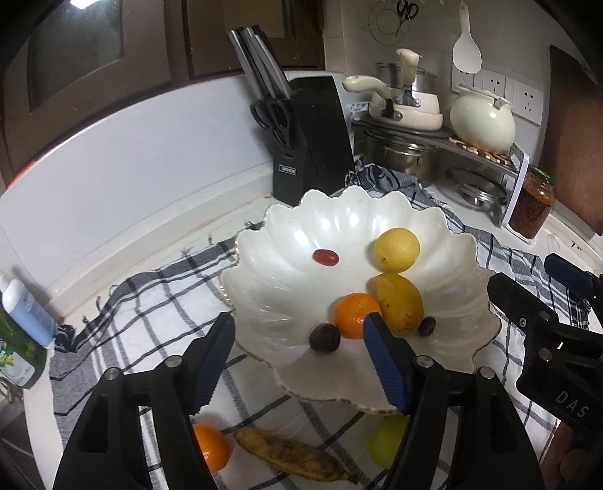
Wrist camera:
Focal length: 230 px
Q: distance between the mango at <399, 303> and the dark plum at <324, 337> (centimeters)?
7.9 cm
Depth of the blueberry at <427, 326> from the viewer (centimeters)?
20.0 cm
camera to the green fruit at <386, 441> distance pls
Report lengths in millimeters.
118 mm
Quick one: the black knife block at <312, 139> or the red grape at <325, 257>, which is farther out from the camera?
The black knife block
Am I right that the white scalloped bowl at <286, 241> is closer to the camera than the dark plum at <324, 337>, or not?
No
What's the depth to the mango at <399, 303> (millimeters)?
204 mm
